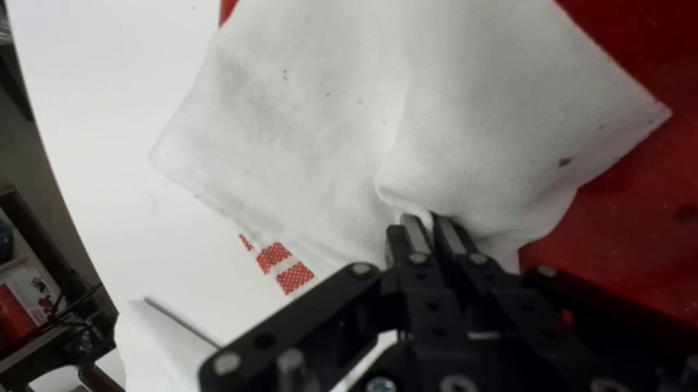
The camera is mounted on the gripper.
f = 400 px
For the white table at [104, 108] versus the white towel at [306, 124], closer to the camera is the white towel.
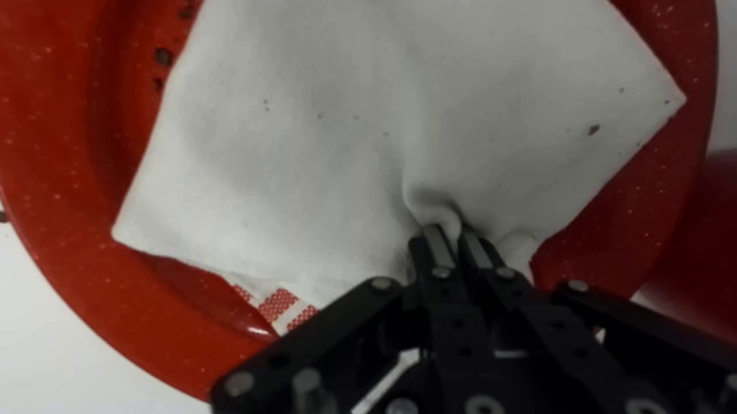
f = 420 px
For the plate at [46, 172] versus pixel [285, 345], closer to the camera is pixel [285, 345].
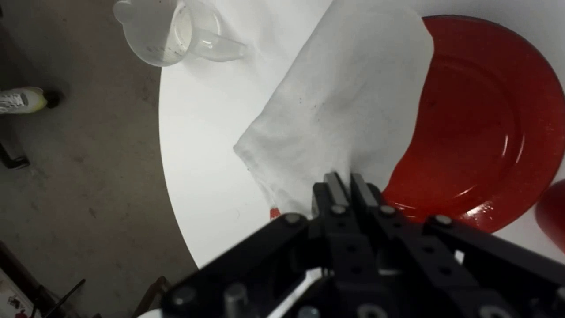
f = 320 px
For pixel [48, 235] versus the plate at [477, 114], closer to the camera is the plate at [477, 114].
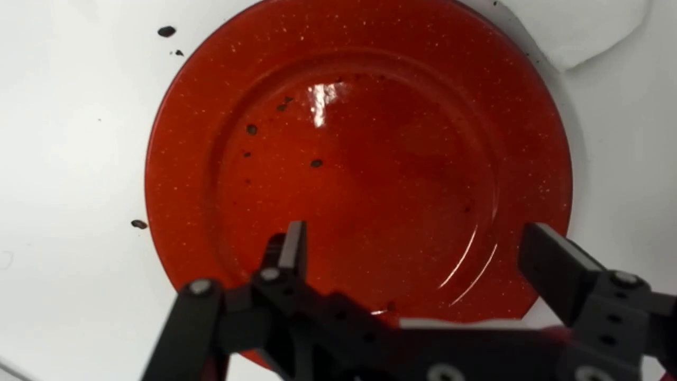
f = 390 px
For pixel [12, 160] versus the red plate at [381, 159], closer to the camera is the red plate at [381, 159].
